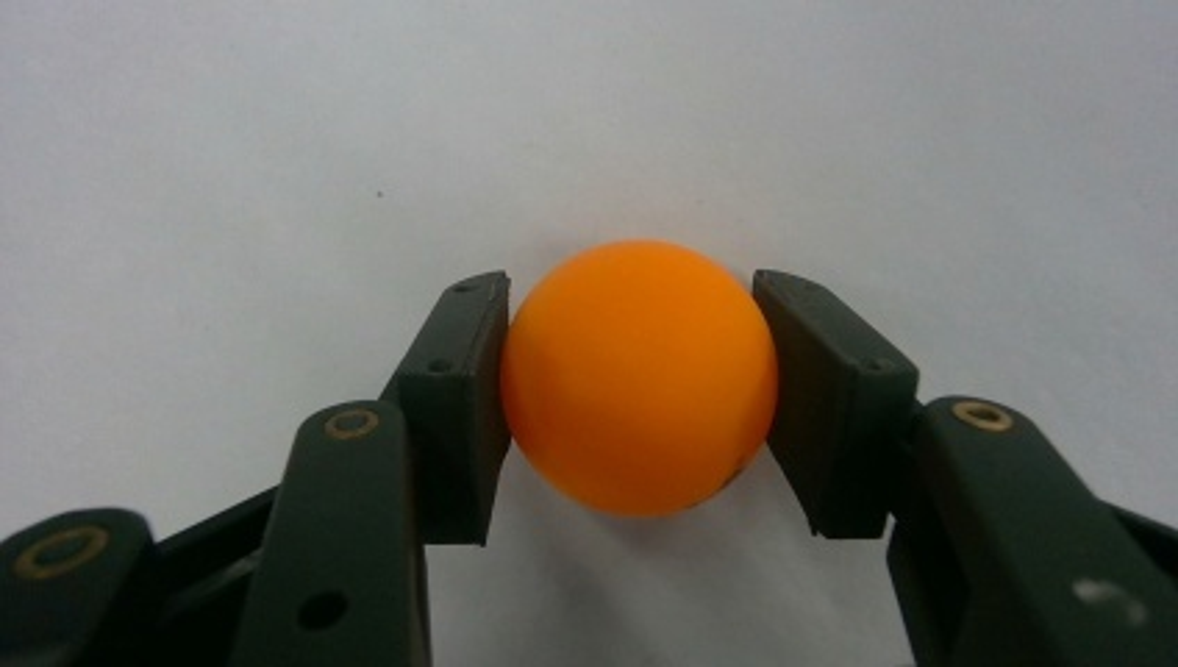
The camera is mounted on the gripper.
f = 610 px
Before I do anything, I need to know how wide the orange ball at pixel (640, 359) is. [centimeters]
4.0 cm

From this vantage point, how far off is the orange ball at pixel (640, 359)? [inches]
3.3 in

